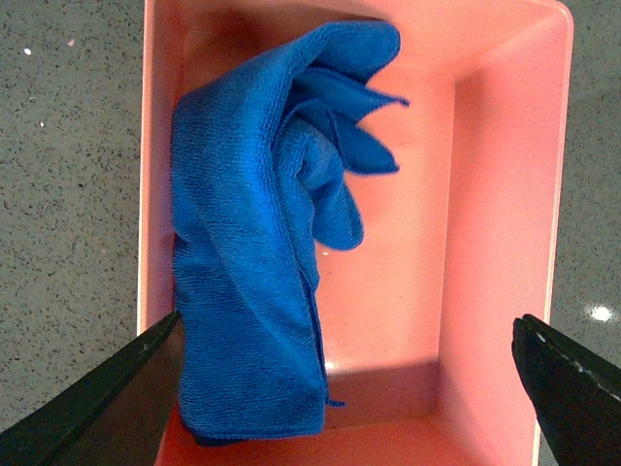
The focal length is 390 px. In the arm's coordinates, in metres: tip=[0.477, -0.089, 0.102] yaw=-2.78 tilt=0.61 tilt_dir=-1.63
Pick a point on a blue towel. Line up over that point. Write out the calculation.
Blue towel: pixel (244, 244)
Where the gripper would land: (260, 281)
Error right in the picture ≈ -0.010 m
Error up in the picture ≈ 0.022 m
Picture right, in the arm's axes = (cos(yaw), sin(yaw)) = (cos(-2.78), sin(-2.78)) = (-0.935, -0.354)
Picture up, in the arm's axes = (-sin(yaw), cos(yaw)) = (0.354, -0.935)
Move = error right · picture right + error up · picture up = -0.010 · (-0.935, -0.354) + 0.022 · (0.354, -0.935) = (0.017, -0.017) m
New position = tip + move = (0.477, -0.089) + (0.017, -0.017) = (0.494, -0.106) m
Length of the move = √(0.017² + (-0.017)²) = 0.024 m
Already lined up (within 0.02 m)? 0.024 ≥ 0.02, so no
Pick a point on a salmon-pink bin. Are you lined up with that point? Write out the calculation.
Salmon-pink bin: pixel (495, 194)
Where the gripper would land: (260, 281)
Error right in the picture ≈ 0.177 m
Error up in the picture ≈ 0.062 m
Picture right, in the arm's axes = (cos(yaw), sin(yaw)) = (cos(-2.78), sin(-2.78)) = (-0.935, -0.354)
Picture up, in the arm's axes = (-sin(yaw), cos(yaw)) = (0.354, -0.935)
Move = error right · picture right + error up · picture up = 0.177 · (-0.935, -0.354) + 0.062 · (0.354, -0.935) = (-0.144, -0.121) m
New position = tip + move = (0.477, -0.089) + (-0.144, -0.121) = (0.333, -0.210) m
Length of the move = √((-0.144)² + (-0.121)²) = 0.188 m
Lined up (within 0.02 m)? 0.188 ≥ 0.02, so no
